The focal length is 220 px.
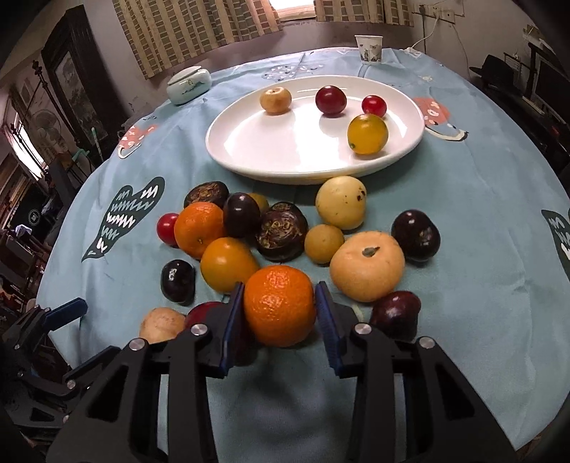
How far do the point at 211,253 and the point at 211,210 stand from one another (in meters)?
0.04

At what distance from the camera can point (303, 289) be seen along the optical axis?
0.346ft

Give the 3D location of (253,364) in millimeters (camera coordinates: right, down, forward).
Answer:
(-18, 81, 116)

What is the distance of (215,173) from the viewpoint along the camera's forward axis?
0.770 ft

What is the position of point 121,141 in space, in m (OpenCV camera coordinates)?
(-0.398, -0.227, 0.399)

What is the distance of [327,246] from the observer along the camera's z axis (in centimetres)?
13.7

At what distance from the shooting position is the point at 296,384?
10.5cm

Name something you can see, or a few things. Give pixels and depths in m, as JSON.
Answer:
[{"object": "white oval plate", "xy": [285, 160], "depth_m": 0.214}]

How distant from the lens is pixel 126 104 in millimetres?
1146

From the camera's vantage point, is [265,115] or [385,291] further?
[265,115]

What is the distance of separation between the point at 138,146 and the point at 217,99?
0.21 m

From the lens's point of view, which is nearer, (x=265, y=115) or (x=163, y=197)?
(x=163, y=197)

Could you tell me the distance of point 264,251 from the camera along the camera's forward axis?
5.88 inches

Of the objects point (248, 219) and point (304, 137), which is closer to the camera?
point (248, 219)

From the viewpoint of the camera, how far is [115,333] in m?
0.15

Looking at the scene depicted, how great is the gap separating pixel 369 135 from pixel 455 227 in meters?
0.11

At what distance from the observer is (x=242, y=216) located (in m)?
0.15

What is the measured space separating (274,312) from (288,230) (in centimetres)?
6.4
